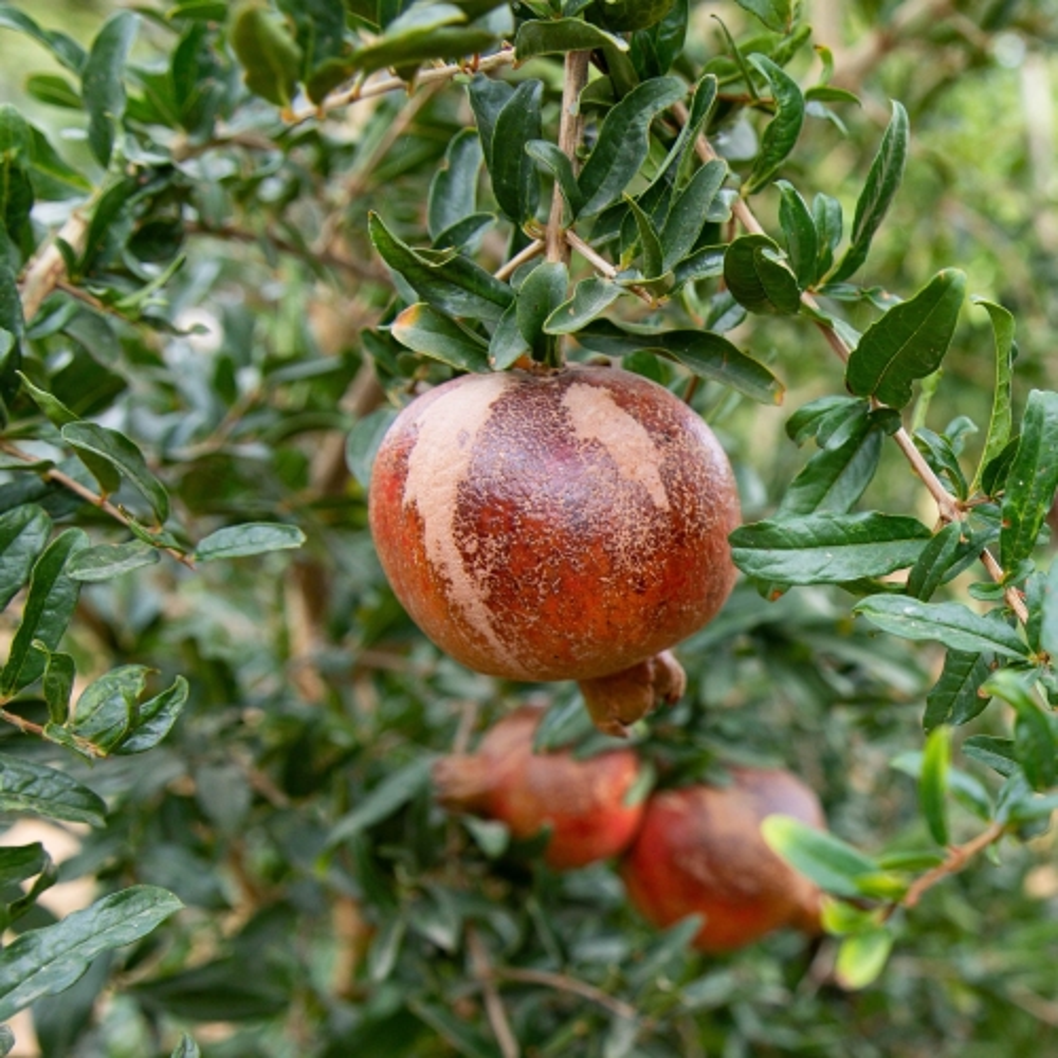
**Question:** Guess the length of the narrow leaf near (828,546). Measure in centimetres. Digits only.
**Answer:** 4.5

**Question:** Check whether the width of the narrow leaf near (828,546) is under 4 cm.
**Answer:** Yep.

**Question:** I'm wondering whether the ripe pomegranate near (557,527) is less wide than 13 cm.
**Answer:** Yep.

**Question:** Give the depth of the branch near (843,354) relative to the camera. Measure in centimetres. Digits only.
**Answer:** 39.6

